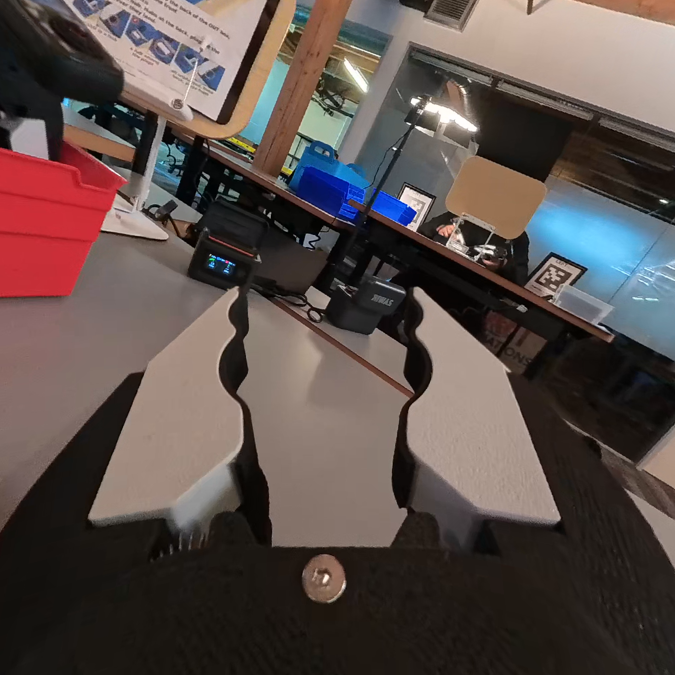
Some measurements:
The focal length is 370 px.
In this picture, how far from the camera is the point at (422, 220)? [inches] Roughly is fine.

Roughly 101 inches from the viewpoint.

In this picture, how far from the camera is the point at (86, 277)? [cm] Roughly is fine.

The camera is 32 centimetres from the point at (86, 277).

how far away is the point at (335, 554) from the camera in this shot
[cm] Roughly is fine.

Roughly 5 centimetres.

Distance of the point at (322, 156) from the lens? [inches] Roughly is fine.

Close to 84 inches.

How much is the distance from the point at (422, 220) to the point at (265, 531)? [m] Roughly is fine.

Approximately 2.62 metres.

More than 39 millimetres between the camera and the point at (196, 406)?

Yep

